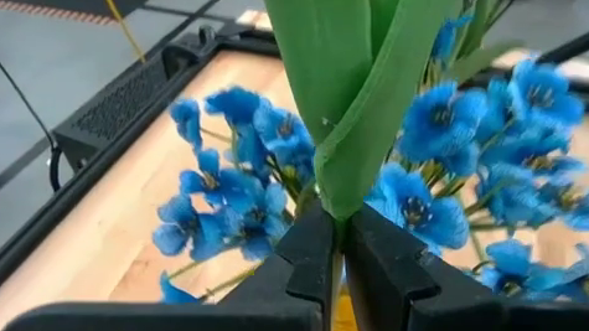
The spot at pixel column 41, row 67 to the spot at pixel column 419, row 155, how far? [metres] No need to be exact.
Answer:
about 2.8 metres
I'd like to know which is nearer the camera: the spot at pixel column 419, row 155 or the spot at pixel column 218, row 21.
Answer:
the spot at pixel column 419, row 155
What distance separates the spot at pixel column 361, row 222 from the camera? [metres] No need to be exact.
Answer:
about 0.1 metres
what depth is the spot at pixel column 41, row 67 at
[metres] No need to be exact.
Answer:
about 2.4 metres
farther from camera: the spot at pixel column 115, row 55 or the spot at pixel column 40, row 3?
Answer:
the spot at pixel column 40, row 3
